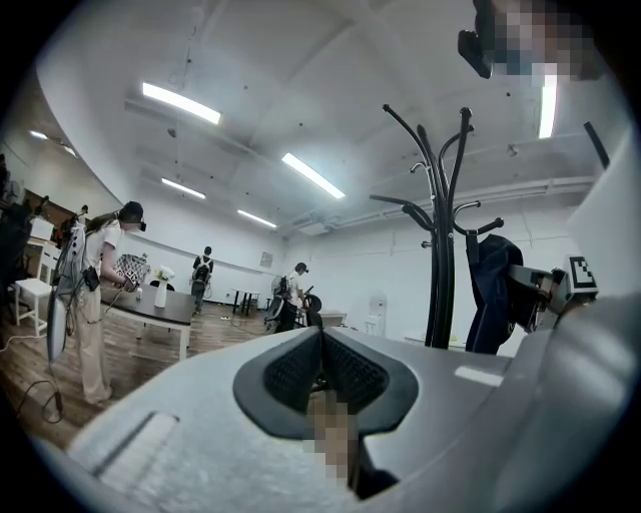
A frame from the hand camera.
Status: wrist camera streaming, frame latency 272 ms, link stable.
**Report the depth value at the rack at pixel (441, 261). Round it.**
Around 1 foot.

**Depth to the spot at (387, 144), please. Round it.**
The depth is 8 feet.

**am i right that the spot at (354, 123) is further from camera than the spot at (376, 267)**
nope

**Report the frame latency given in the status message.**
The frame latency is 272 ms.

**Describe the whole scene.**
A fisheye view shows a large white-walled room with bright strip lights on the ceiling and a wood-look floor. Several people stand around the room, some wearing headgear and gear on their backs, near tables. In the foreground are a pale, smooth surface with a dark-rimmed opening and a black coat stand with dark blue fabric hanging from it.

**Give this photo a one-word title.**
Workspace

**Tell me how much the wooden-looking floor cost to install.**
Can't tell from the photo.

